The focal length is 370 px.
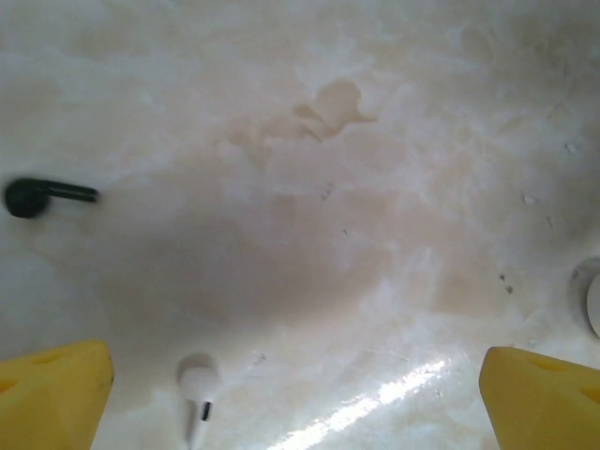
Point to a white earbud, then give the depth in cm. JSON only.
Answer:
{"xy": [199, 382], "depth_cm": 15.7}

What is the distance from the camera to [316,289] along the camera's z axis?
17.5 cm

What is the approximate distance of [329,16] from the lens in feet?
0.648

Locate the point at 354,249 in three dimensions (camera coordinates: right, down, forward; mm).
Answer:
(30, 11, 183)

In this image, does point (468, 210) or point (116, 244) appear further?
point (468, 210)

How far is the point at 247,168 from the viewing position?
0.175 meters

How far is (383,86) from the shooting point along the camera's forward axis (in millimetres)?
200

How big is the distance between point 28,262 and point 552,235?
270 millimetres

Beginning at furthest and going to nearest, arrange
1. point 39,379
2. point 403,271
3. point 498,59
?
point 498,59, point 403,271, point 39,379

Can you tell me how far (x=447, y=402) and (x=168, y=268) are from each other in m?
0.152

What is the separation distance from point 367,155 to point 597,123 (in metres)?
0.170

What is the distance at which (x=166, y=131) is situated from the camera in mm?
167

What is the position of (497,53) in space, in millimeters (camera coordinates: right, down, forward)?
(125, -107, 225)

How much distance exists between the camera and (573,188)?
0.741 ft

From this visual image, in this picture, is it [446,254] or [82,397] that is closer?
[82,397]

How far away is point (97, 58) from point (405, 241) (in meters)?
0.170

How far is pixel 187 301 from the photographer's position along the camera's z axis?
160 mm

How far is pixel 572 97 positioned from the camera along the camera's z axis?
9.30 inches

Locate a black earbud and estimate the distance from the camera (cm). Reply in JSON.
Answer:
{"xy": [39, 195], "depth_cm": 14.4}
